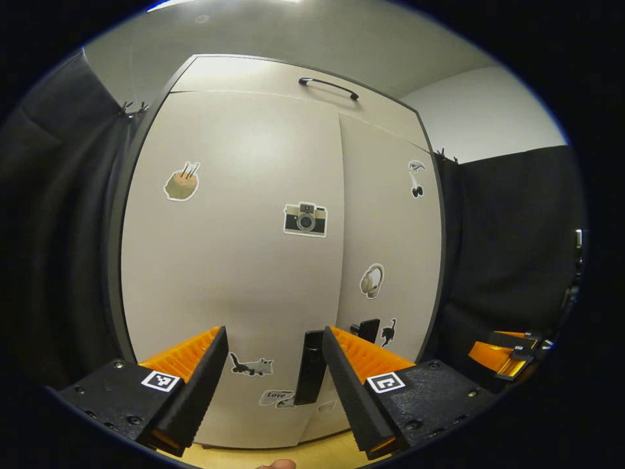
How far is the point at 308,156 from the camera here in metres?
0.246

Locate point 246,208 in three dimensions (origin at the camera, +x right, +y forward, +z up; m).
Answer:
(-0.069, 0.210, 0.032)

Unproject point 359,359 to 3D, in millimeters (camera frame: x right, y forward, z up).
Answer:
(31, 100, -83)

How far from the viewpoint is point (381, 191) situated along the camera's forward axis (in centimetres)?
32.8

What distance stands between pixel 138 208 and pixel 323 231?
21.6 cm

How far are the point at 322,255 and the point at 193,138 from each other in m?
0.226

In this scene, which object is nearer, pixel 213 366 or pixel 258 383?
pixel 213 366

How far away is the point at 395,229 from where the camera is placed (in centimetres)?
32.3

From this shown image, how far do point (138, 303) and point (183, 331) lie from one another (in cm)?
6.2

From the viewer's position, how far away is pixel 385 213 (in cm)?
32.1

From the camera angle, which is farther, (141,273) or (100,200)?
(100,200)

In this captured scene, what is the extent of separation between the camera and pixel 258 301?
20.1 cm

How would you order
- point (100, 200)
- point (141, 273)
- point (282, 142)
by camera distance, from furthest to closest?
point (100, 200), point (282, 142), point (141, 273)

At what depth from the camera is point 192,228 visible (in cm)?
18.8

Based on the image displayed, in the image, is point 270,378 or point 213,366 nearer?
point 213,366

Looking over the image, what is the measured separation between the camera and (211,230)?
7.67 inches

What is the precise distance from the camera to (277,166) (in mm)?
229

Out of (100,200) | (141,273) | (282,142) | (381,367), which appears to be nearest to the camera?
(381,367)

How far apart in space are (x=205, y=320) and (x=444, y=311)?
3.195 ft

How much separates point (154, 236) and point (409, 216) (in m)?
0.378

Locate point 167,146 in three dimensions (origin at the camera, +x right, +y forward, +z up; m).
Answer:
(-0.170, 0.187, 0.125)

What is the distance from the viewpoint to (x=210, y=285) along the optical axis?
187 mm

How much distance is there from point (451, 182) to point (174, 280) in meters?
1.091
